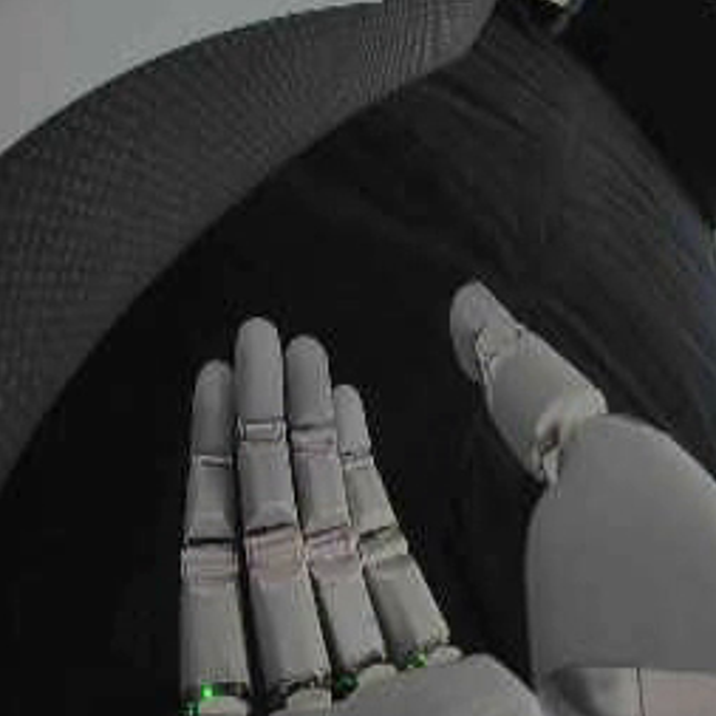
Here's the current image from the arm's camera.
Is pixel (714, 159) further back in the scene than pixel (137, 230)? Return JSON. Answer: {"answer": true}
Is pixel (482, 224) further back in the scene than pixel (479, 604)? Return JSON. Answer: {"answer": true}
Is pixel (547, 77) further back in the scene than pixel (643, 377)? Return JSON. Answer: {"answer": true}
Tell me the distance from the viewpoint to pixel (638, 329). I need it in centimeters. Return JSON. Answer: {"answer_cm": 107.2}
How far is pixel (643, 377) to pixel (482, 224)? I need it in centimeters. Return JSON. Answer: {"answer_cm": 66.1}
